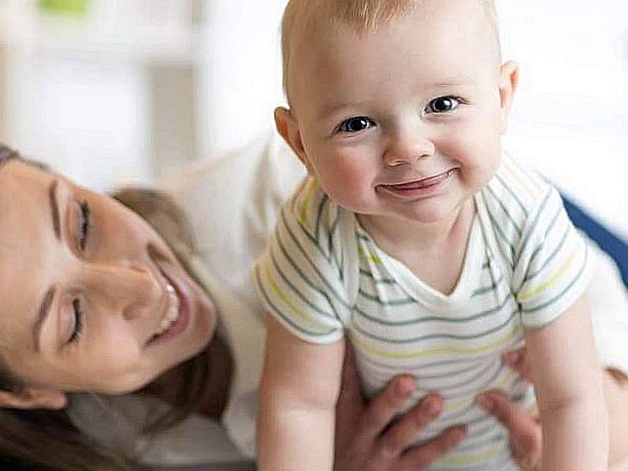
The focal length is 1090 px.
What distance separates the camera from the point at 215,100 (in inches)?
92.7

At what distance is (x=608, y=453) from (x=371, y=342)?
0.57 ft

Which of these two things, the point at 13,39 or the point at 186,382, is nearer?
the point at 186,382

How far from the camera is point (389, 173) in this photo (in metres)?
0.57

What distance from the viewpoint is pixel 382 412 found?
76cm

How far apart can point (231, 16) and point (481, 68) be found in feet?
6.12

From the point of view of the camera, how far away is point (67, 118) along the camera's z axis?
2408mm

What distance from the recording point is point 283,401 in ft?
2.24

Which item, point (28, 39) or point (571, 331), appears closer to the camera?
point (571, 331)

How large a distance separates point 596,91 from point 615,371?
130 centimetres

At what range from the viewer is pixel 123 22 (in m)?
2.35

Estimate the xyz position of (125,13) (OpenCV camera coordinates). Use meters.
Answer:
(-0.41, -0.48, 2.35)

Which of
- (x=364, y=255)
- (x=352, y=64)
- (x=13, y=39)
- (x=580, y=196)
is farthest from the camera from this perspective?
(x=13, y=39)

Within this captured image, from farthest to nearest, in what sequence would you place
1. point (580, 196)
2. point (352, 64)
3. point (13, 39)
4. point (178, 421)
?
point (13, 39)
point (580, 196)
point (178, 421)
point (352, 64)

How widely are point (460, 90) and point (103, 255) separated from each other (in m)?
0.33

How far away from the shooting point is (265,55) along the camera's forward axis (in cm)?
127

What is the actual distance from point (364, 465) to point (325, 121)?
13.3 inches

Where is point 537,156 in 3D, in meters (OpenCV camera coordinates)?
(0.33, -0.12, 1.58)

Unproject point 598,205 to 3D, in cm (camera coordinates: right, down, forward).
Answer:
(50, -5, 193)

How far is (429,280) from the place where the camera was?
65cm

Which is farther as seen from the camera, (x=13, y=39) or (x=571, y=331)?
(x=13, y=39)

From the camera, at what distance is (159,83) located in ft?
8.21

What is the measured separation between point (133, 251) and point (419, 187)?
300 mm
